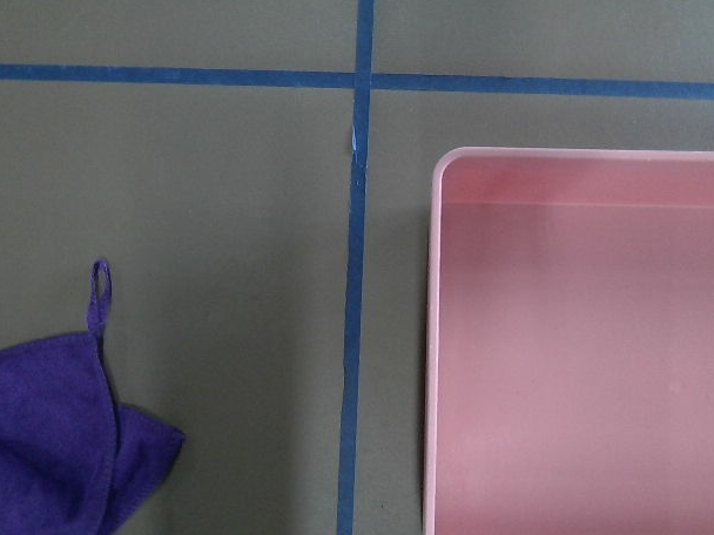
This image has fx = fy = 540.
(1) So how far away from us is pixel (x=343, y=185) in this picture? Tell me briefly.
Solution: Estimated at 34.3 cm.
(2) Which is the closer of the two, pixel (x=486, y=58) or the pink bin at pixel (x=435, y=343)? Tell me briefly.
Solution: It's the pink bin at pixel (x=435, y=343).
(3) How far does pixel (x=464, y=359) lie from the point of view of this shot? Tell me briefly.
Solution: Maybe 33.6 cm.
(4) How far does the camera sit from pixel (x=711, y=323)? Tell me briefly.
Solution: It's 33.1 cm away.
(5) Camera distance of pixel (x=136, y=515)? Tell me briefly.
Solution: Somewhere near 34.8 cm.
